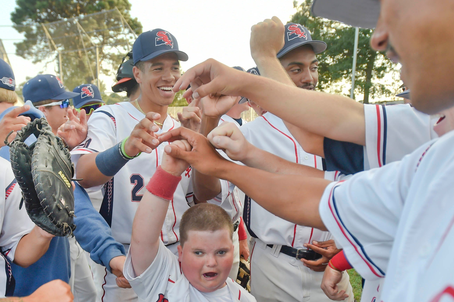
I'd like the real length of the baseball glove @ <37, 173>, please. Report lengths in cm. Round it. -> Approx. 28 centimeters
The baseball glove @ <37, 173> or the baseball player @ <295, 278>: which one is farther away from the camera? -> The baseball player
